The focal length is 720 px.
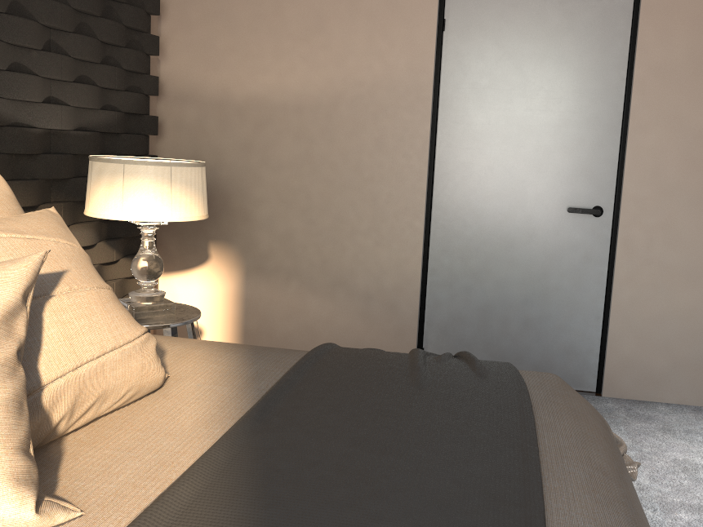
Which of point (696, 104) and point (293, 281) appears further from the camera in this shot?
point (293, 281)

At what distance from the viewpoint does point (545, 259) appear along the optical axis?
12.0 feet

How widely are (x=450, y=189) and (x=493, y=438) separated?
238 cm

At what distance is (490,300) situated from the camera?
12.4ft

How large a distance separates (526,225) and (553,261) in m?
0.24

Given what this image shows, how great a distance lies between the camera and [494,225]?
12.1 ft

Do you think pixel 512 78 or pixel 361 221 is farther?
pixel 361 221

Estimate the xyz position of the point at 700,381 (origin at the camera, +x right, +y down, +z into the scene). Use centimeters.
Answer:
(179, 61, 351)

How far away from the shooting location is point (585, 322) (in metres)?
3.66

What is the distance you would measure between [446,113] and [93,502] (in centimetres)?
287

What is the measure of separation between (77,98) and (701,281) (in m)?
3.02

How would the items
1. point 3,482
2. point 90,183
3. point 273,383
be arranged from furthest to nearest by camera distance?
1. point 90,183
2. point 273,383
3. point 3,482

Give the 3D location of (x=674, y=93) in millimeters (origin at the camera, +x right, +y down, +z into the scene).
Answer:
(1584, -838, 3347)

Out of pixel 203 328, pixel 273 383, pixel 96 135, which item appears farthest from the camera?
pixel 203 328

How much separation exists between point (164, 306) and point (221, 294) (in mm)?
1017

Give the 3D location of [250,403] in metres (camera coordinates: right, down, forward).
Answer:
(-0.23, 0.32, 1.67)

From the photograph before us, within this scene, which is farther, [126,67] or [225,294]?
[225,294]

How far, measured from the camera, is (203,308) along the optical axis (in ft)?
13.4

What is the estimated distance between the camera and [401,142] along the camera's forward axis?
371cm

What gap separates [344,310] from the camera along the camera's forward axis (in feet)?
12.8

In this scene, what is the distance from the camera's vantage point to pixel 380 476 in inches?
50.6

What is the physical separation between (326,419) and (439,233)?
7.73ft

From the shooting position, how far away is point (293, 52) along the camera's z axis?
12.4ft
